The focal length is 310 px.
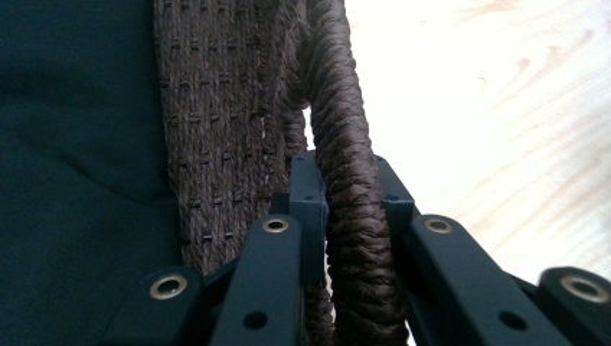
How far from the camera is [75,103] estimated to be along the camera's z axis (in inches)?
6.81

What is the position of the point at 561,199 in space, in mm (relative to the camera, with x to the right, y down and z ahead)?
(187, 19, 227)

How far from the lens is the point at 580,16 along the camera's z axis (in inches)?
11.25

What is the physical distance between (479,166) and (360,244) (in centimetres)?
18.3

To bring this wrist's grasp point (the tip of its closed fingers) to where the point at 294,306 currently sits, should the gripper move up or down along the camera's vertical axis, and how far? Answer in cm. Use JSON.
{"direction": "down", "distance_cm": 2.1}

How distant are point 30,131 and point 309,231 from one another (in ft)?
0.563

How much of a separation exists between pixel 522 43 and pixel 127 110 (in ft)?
1.008

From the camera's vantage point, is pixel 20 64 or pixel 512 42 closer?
pixel 20 64

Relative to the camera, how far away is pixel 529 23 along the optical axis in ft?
0.890

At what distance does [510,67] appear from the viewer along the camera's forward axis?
25.3 centimetres

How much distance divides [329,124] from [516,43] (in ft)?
0.859

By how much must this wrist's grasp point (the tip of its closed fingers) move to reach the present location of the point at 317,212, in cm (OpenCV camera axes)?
(-0.7, 0.8, -3.2)

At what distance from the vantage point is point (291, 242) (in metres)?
0.069

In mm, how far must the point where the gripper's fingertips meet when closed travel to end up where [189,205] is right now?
98

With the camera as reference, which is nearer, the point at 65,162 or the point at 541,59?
the point at 65,162

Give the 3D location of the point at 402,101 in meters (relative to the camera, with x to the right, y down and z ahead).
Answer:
(0.069, -0.051, 0.223)

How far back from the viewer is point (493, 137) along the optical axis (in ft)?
0.754

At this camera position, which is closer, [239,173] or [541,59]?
[239,173]

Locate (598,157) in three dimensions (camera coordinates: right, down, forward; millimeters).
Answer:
(230, -12, 244)

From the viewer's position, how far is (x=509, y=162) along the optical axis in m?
0.227

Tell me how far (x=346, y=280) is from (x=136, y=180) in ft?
0.463

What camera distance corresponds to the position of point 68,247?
0.151 m

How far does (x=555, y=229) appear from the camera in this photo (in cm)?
21.9

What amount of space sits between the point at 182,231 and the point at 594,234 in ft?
0.920

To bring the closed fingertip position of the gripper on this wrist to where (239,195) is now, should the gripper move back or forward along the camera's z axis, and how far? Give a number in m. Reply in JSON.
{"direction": "forward", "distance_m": 0.063}
